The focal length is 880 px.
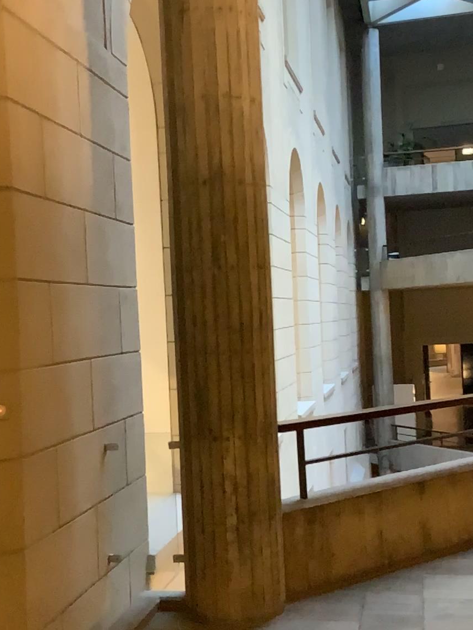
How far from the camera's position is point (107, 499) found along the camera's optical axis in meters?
4.66

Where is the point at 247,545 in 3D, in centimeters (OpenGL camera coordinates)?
(6, -116, -440)

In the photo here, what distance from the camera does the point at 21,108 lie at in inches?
154

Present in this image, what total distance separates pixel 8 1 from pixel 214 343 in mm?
1838

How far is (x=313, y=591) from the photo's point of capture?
4830mm

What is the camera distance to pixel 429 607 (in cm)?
446

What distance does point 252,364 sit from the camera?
175 inches

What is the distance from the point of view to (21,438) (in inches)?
149

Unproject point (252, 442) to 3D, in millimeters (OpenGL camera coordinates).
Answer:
(78, -643, -4420)

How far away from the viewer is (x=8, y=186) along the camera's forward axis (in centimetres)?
378

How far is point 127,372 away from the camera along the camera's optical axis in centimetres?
489

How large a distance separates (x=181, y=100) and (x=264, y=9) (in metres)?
0.75

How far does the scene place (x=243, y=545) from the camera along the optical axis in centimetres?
440

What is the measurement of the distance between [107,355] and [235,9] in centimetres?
191

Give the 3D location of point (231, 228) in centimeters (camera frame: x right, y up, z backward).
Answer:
(-3, 43, -438)
